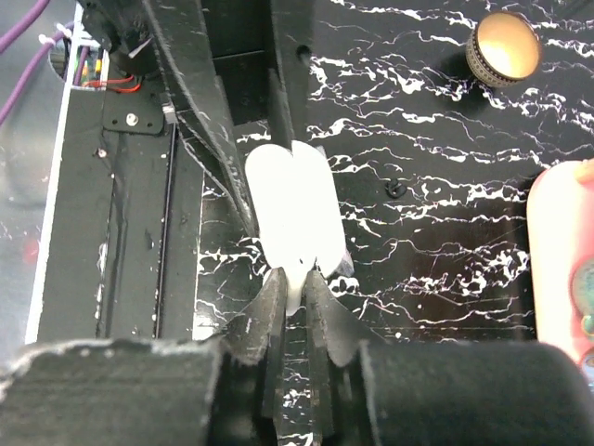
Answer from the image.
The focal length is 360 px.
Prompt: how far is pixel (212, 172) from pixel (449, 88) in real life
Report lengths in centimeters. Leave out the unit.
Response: 48.4

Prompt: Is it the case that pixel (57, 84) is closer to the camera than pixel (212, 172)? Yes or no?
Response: no

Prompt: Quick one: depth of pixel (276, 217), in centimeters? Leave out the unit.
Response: 16.8

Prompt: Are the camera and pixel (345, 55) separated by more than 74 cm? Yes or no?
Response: no

